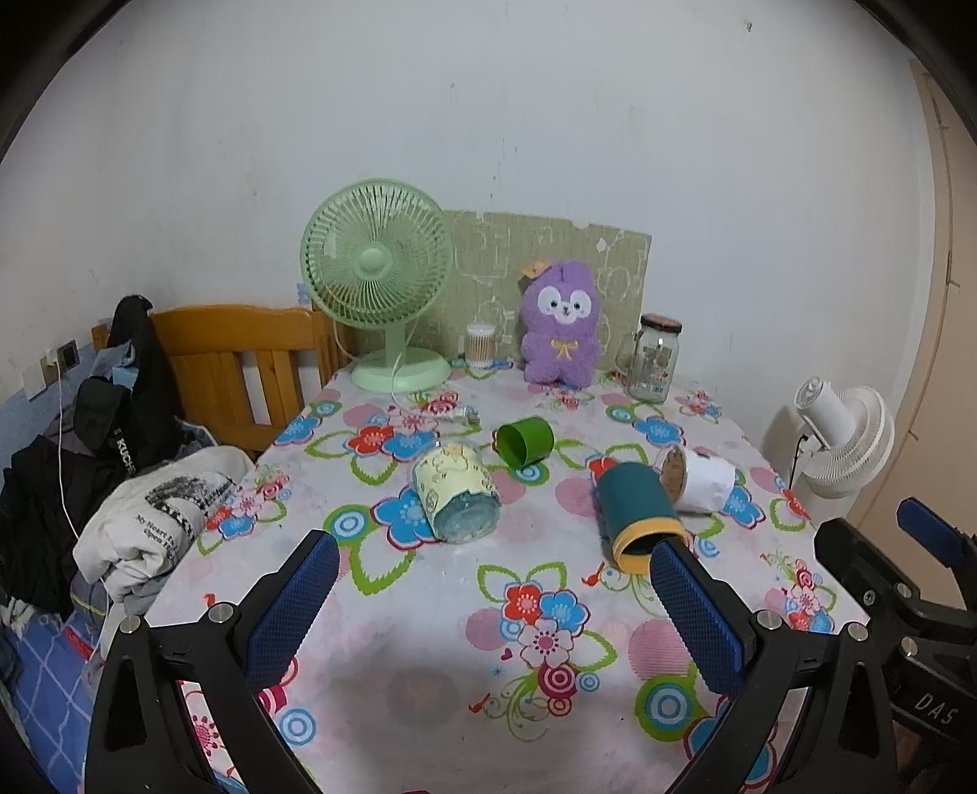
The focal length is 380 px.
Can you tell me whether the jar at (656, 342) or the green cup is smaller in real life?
The green cup.
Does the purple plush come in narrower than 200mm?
Yes.
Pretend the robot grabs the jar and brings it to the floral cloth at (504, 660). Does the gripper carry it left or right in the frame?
Left.
